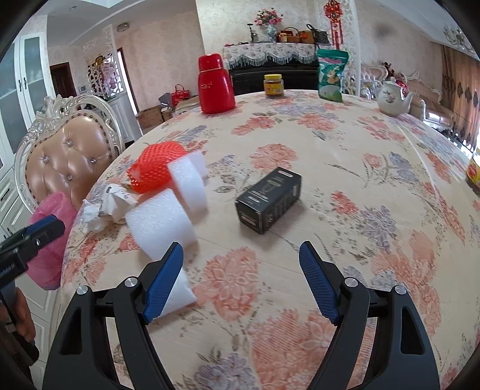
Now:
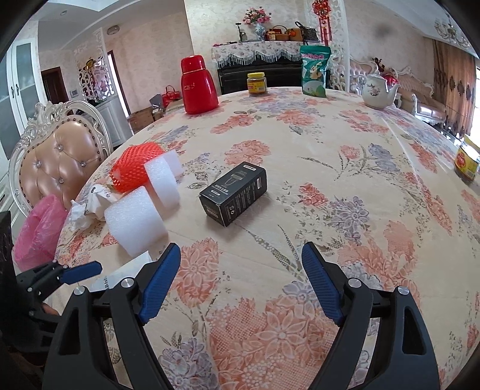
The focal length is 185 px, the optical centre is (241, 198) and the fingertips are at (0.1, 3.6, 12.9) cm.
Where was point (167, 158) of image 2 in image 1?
[192, 159]
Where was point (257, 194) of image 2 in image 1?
[291, 201]
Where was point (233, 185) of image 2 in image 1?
[272, 192]
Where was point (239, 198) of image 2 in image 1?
[277, 206]
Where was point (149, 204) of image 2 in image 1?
[179, 209]
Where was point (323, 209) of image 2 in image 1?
[355, 218]
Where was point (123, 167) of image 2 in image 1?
[144, 166]
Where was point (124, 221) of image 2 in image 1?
[150, 228]
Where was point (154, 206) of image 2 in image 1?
[184, 212]
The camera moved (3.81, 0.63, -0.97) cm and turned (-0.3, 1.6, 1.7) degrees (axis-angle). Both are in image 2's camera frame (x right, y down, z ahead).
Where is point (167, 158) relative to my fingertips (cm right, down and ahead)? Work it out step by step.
In image 1: (192, 159)
Lens distortion: too large to triangulate
Depth ≈ 29.0 cm
Right of the camera ≈ -12.5 cm
Down from the camera ≈ -6.7 cm
Offset = (right, down, depth) - fingertips = (-12.5, -6.7, 29.0) - (0.1, 3.6, 12.9) = (-12.6, -10.3, 16.1) cm
Between the fingers? no
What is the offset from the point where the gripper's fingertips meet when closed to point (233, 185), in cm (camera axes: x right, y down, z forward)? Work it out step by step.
In image 1: (272, 192)
Lens distortion: small
Corrected for the turn = (272, 192) rotated by (0.3, -1.6, -1.7) degrees = (267, 190)
Disparity in x = 267 - 233 = 34 px
Pixels from centre = 267 - 241 = 26 px
Depth = (focal length * move right - pixels from centre * move ahead) / disparity = (185 * 3.81 - 26 * (-0.97)) / 34 = (704.85 - (-25.22)) / 34 = 730.07 / 34 = 21.5 cm
Right of the camera = (x - centre x) * depth / focal length = (233 - 241) * 21.5 / 185 = -0.9 cm
Down from the camera = (y - centre y) * depth / focal length = (185 - 198) * 21.5 / 185 = -1.5 cm
Offset = (right, down, depth) - fingertips = (-0.9, -1.5, 21.5) - (0.1, 3.6, 12.9) = (-1.0, -5.1, 8.6) cm
Between the fingers? no
